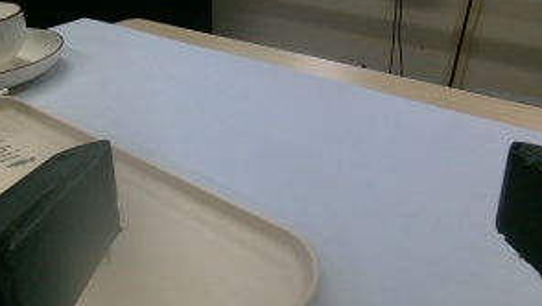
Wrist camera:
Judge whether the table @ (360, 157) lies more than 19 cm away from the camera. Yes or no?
yes

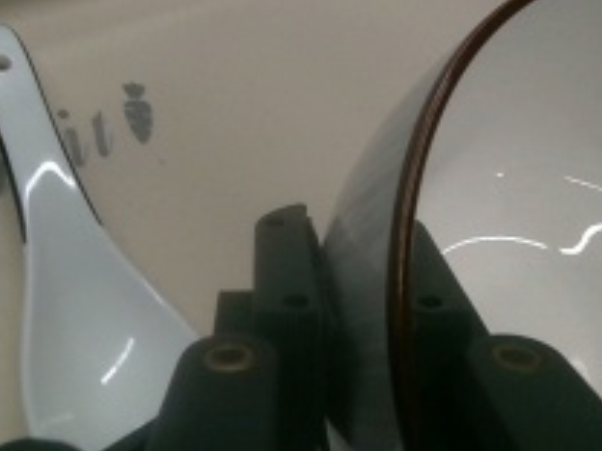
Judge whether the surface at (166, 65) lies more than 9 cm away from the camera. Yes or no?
yes

